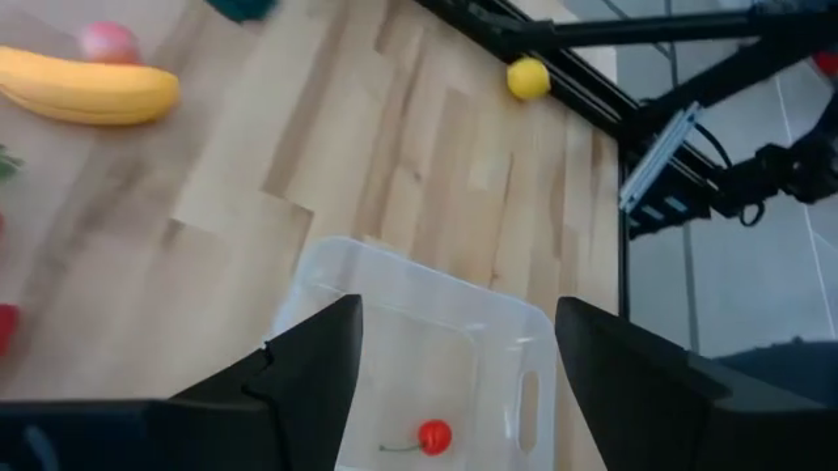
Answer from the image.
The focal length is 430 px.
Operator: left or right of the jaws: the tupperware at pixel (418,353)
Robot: left
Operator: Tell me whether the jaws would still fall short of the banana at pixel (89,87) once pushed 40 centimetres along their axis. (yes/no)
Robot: no
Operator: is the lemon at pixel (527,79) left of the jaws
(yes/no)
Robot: no
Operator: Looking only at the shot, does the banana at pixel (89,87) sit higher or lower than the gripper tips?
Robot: higher
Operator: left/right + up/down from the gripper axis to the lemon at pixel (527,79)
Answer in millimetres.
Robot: 107 right, then 63 up
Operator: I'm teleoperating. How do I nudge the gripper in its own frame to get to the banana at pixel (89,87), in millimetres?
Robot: 206 left, then 56 up, then 164 forward
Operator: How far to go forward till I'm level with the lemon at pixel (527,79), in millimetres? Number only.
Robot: 419
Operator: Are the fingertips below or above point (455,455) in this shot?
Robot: above
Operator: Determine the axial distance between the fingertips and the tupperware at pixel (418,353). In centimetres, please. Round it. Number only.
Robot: 19
